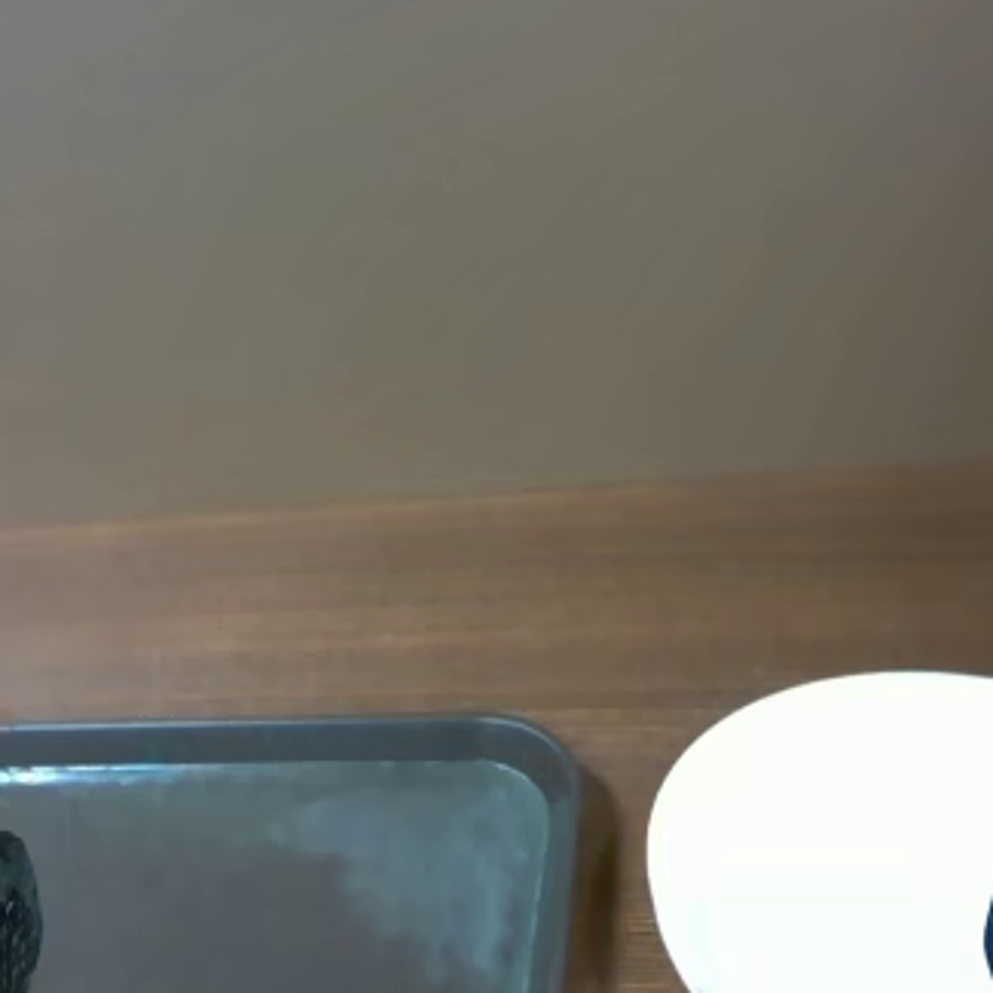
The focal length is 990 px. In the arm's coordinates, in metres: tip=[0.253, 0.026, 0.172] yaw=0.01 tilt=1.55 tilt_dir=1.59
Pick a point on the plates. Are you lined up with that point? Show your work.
Plates: at (921, 844)
Where the gripper would land if lowered vertically: below the picture
Gap right in the picture ~ 0.109 m
Gap up in the picture ~ 0.173 m
Picture right, in the arm's axes = (cos(yaw), sin(yaw)) = (cos(0.01), sin(0.01)) = (1.000, 0.010)
Picture up, in the arm's axes = (-sin(yaw), cos(yaw)) = (-0.010, 1.000)
Move = gap right * picture right + gap up * picture up = 0.109 * (1.000, 0.010) + 0.173 * (-0.010, 1.000) = (0.107, 0.174) m
Goal = tip + move = (0.253, 0.026) + (0.107, 0.174) = (0.360, 0.200) m
Length of the move = sqrt(0.107**2 + 0.174**2) = 0.204 m
Lined up (within 0.02 m)? 0.204 >= 0.02, so no
